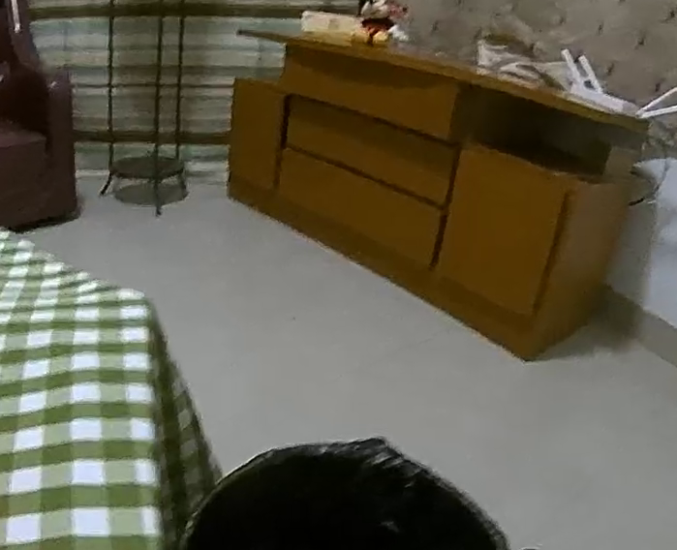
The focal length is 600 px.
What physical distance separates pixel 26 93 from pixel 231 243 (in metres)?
0.887

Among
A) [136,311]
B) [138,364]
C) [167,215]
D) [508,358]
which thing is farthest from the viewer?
[167,215]

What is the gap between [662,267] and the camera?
1.536 meters

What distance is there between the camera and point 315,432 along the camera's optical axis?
3.570ft

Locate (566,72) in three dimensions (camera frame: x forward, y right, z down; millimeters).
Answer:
(1540, 641, -590)

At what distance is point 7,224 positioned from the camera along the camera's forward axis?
1.700m

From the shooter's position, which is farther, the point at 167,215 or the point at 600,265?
the point at 167,215

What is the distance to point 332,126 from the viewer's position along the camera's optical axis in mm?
1699

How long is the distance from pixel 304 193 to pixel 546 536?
124.8cm

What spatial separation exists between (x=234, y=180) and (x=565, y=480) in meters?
1.514

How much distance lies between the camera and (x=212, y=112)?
2.156m

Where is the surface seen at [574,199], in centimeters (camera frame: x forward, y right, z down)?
(123.8, 51.5, -18.0)

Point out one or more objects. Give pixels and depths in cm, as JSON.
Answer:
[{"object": "wooden cabinet", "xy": [437, 177], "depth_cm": 147.1}, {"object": "green checked cloth", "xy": [70, 400], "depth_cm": 24.8}, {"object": "plant stand", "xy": [153, 60], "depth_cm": 198.9}]

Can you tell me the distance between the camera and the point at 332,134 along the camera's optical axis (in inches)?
67.20

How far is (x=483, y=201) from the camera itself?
1390 millimetres

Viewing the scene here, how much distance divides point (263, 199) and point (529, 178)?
986mm

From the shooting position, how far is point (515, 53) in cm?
167.9

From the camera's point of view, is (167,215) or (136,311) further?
(167,215)
